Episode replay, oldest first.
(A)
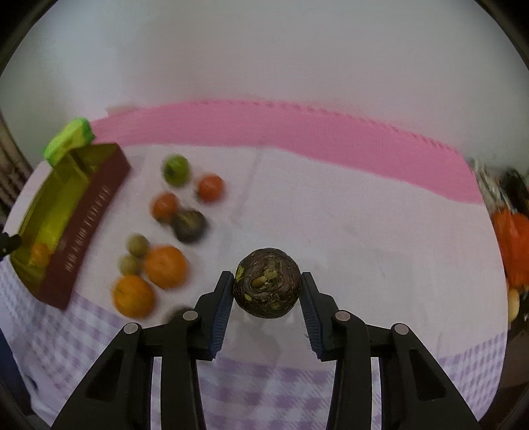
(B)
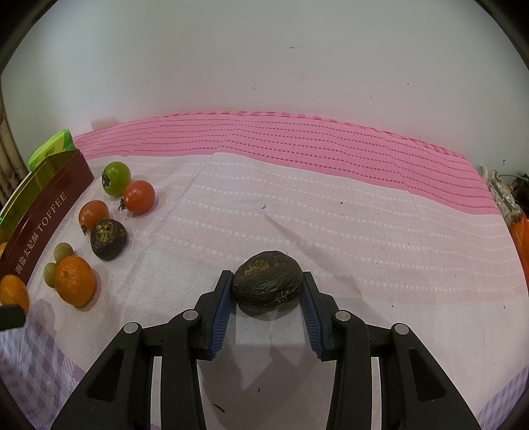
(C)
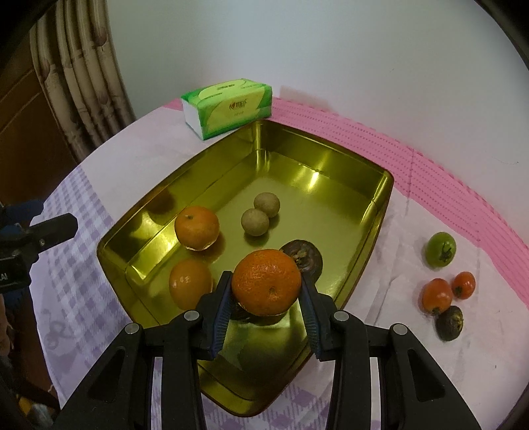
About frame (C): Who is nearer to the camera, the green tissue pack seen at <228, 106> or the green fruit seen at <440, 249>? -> It's the green fruit.
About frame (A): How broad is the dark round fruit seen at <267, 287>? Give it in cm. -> It measures about 3.6 cm.
